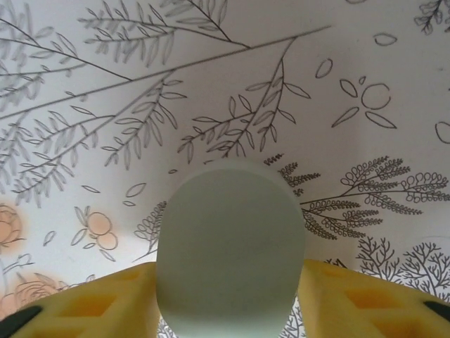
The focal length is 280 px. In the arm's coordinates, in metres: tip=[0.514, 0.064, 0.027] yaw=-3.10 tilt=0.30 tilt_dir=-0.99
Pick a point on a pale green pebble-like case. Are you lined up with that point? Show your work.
Pale green pebble-like case: pixel (230, 246)
Where the gripper would land: (230, 273)
Gap right in the picture ≈ 0.003 m
Gap up in the picture ≈ 0.015 m
Picture right, in the arm's axes = (cos(yaw), sin(yaw)) = (cos(-3.10), sin(-3.10)) = (-0.999, -0.042)
Picture up, in the arm's axes = (-sin(yaw), cos(yaw)) = (0.042, -0.999)
Move = gap right · picture right + gap up · picture up = 0.003 · (-0.999, -0.042) + 0.015 · (0.042, -0.999) = (-0.002, -0.015) m
New position = tip + move = (0.514, 0.064) + (-0.002, -0.015) = (0.512, 0.049) m
Length of the move = √((-0.002)² + (-0.015)²) = 0.015 m
Lined up (within 0.02 m)? 0.015 < 0.02, so yes
